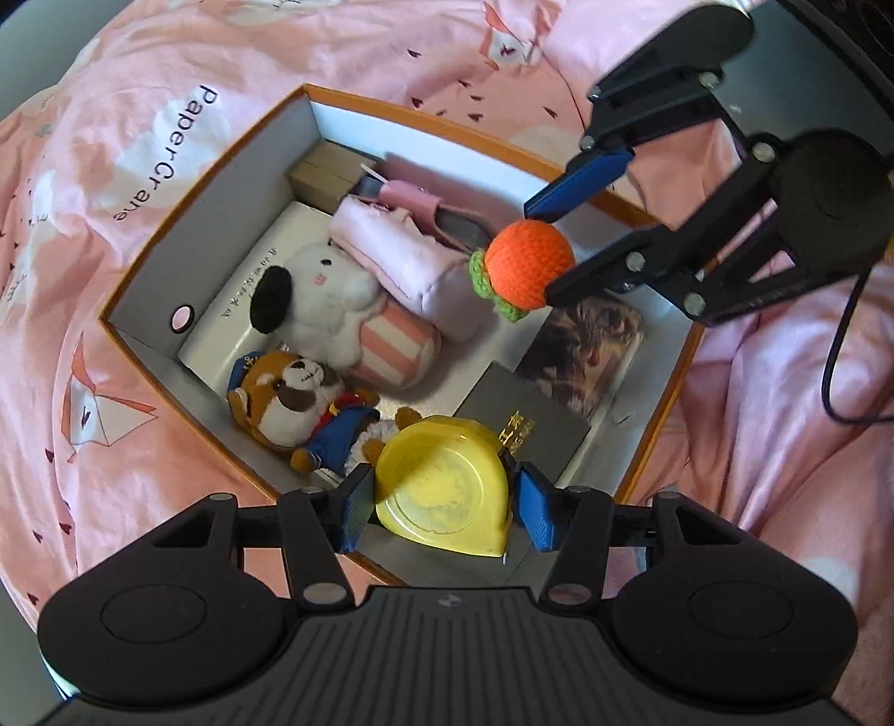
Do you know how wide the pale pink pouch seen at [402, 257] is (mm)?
~39mm
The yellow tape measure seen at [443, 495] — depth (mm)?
~144mm
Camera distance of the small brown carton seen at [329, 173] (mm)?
~271mm
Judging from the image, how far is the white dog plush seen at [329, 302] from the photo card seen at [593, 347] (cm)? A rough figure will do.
~17cm
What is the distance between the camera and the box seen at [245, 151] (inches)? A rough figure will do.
~9in
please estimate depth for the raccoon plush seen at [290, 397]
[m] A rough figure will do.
~0.23m
